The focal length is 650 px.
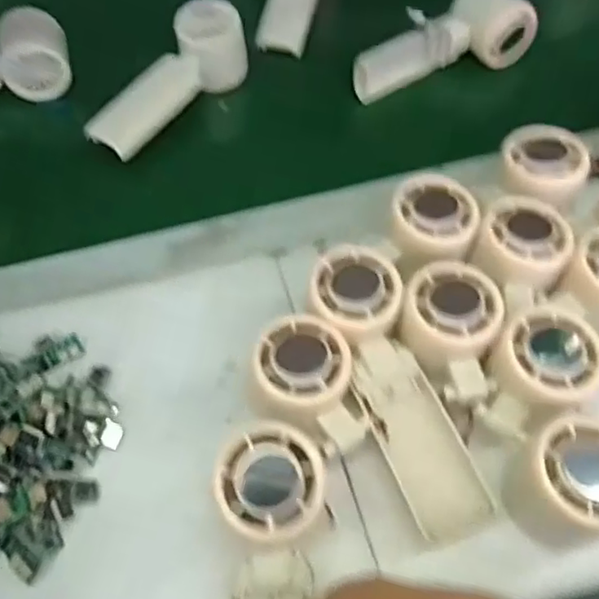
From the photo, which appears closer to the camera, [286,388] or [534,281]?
[286,388]

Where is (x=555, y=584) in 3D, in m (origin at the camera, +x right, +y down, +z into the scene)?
(0.138, 0.154, 0.364)

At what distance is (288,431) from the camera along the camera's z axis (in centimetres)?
32.6

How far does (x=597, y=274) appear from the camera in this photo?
39.4cm

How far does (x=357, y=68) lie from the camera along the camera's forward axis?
54.1 cm

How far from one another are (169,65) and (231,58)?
56mm

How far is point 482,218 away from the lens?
40.9 centimetres

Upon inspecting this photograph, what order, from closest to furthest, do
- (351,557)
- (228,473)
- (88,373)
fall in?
(228,473), (351,557), (88,373)

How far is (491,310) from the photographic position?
37.5cm

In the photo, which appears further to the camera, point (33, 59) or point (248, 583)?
point (33, 59)

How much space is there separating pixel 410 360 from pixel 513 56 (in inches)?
13.21

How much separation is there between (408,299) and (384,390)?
0.055m

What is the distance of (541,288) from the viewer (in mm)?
406

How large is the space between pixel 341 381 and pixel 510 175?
200mm

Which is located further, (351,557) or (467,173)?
(467,173)

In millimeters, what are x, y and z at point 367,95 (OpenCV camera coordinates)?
(59, -176, 556)

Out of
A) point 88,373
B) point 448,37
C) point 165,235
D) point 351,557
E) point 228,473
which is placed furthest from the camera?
point 448,37

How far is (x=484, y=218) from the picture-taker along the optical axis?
1.342 ft

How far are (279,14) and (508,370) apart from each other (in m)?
0.392

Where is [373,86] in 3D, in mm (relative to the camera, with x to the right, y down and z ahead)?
(64, -183, 553)

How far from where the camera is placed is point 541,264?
0.400 metres

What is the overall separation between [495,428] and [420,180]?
0.535 feet

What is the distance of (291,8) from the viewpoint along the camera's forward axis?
22.96 inches
